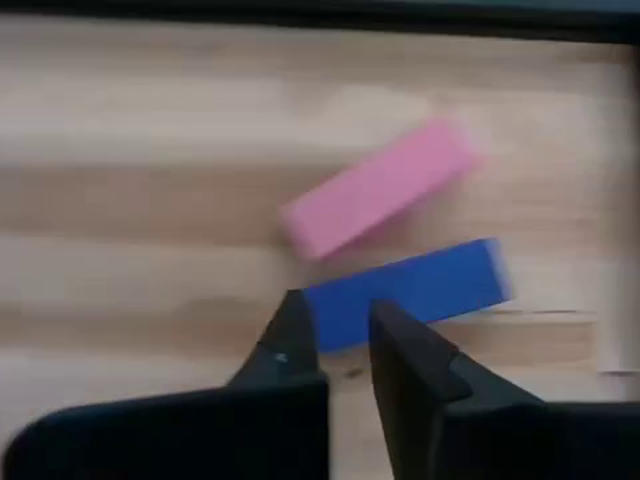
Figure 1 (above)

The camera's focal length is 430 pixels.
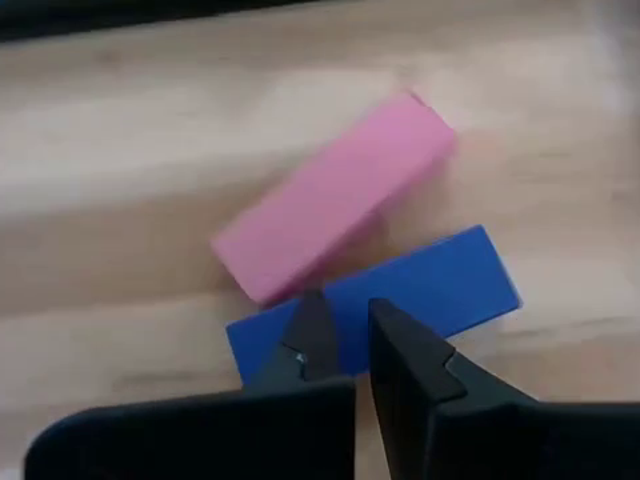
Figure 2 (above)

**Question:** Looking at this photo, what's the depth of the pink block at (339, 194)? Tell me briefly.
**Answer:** Around 12.4 cm.

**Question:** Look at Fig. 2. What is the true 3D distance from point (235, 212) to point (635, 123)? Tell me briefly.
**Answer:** ~13.1 cm

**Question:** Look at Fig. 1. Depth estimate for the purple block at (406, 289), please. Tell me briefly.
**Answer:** 16.0 cm, roughly.

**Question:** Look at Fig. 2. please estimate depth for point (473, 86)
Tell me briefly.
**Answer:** Approximately 14.0 cm.

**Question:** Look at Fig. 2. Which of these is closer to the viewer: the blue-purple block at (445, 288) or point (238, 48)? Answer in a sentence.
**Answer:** The blue-purple block at (445, 288) is nearer the lens.

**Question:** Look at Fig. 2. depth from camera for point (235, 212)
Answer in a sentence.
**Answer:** That's 13.7 cm.

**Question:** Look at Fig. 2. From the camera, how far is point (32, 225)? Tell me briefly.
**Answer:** Estimated at 14.0 cm.

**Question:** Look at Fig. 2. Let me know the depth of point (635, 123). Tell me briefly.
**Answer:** 13.5 cm, roughly.

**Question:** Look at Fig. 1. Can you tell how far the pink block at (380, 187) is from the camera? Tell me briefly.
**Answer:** 17.0 cm, roughly.

